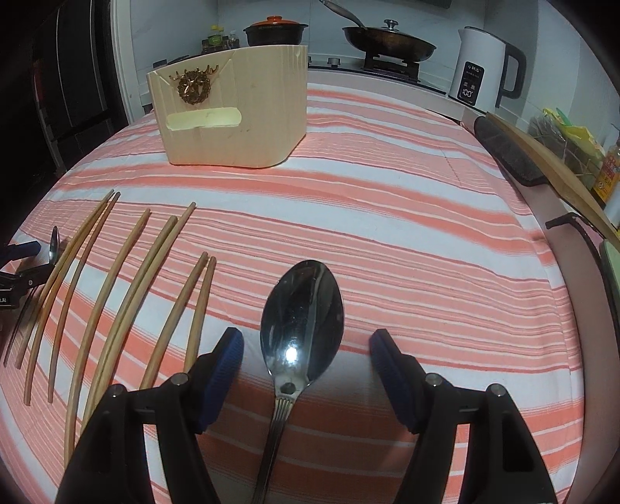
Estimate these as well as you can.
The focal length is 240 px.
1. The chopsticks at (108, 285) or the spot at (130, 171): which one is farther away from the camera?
the spot at (130, 171)
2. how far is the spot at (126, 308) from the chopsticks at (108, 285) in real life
about 3.3 centimetres
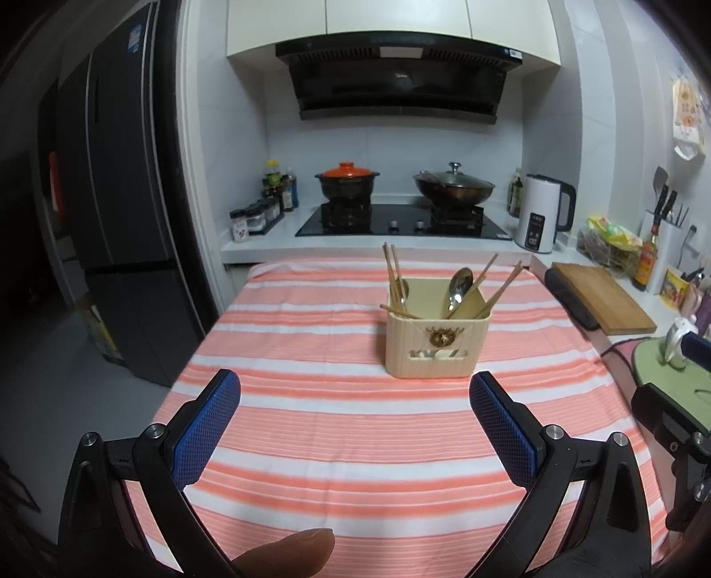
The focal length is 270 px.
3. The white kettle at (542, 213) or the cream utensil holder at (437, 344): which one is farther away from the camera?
the white kettle
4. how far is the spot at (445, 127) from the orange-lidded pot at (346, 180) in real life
about 60.1 centimetres
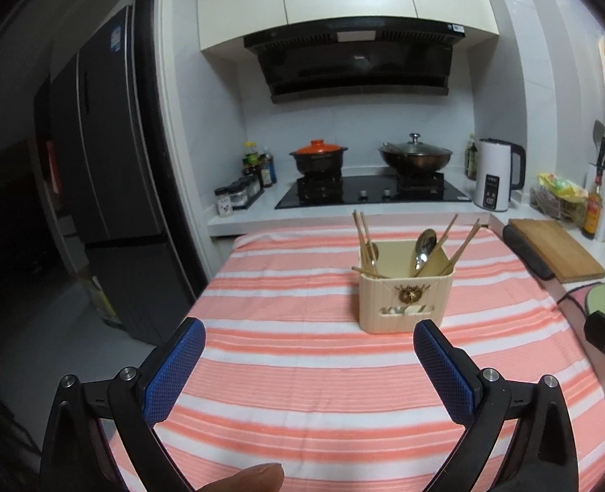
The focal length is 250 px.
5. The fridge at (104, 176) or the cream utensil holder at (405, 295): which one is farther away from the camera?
the fridge
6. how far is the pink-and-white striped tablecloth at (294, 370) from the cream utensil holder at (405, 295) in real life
about 21.7 centimetres
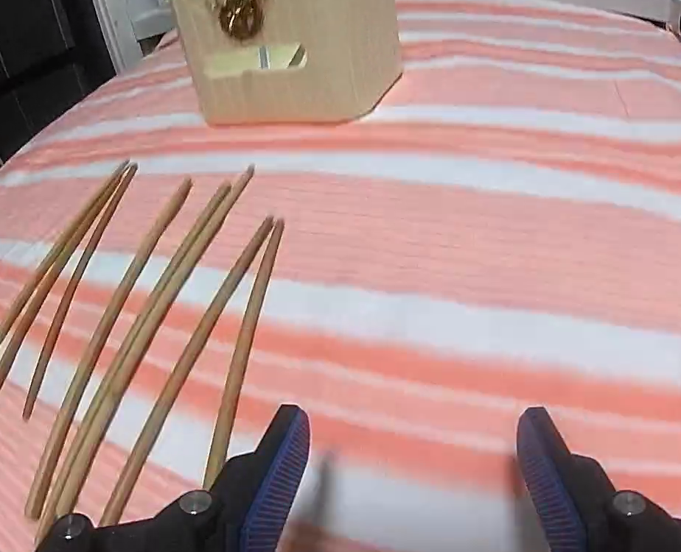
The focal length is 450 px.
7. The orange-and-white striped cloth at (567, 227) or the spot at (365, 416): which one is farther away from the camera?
the orange-and-white striped cloth at (567, 227)
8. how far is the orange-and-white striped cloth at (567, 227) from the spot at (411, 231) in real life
about 7.9 centimetres
